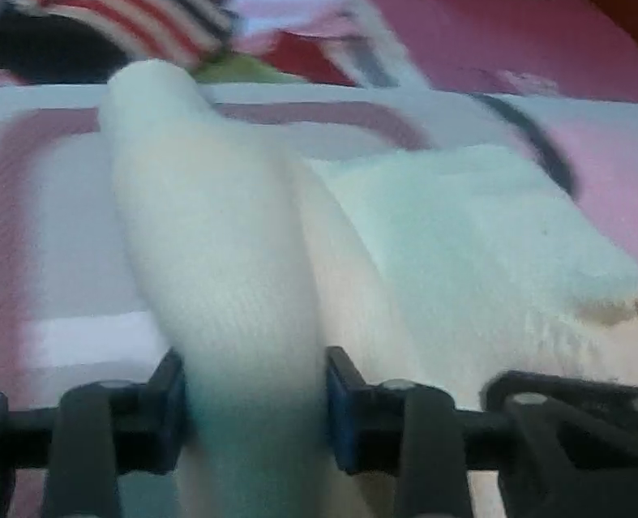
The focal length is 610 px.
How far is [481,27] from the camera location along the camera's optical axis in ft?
3.649

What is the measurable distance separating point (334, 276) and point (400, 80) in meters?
0.815

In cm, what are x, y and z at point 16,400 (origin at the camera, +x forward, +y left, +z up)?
(18.9, 10.5, -5.1)

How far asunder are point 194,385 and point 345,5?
0.974 metres

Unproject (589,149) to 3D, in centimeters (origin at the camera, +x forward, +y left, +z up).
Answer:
(39.5, -19.5, 7.5)

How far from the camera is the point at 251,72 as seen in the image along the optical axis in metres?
0.750

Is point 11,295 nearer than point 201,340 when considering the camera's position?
No

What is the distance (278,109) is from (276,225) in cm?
18.9

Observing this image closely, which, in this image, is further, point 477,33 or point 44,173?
point 477,33

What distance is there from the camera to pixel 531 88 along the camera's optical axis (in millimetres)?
1000

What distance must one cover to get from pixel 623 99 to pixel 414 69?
466 millimetres

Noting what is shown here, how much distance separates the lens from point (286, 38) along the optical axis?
0.845 meters

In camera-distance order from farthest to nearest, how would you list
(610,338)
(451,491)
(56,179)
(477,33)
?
(477,33) → (56,179) → (610,338) → (451,491)

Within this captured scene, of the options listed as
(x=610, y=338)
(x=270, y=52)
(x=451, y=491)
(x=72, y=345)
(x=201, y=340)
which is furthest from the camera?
(x=270, y=52)

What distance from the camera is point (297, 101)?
34.7cm

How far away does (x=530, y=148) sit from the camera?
0.371m

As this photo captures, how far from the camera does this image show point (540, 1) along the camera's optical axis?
1.273 m

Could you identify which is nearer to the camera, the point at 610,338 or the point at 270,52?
the point at 610,338

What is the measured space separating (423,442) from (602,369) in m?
0.095

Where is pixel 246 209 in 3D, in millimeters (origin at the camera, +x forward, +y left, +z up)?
(164, 20, 13)

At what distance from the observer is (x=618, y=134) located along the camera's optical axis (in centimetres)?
42.6

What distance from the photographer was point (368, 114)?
0.351 meters

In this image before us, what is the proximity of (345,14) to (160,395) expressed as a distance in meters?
0.987
